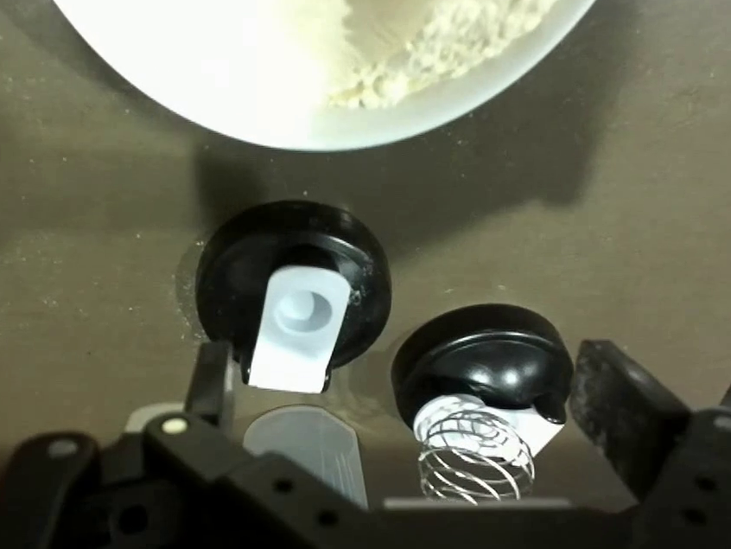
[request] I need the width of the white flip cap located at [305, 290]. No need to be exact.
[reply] Looks like 3 centimetres.
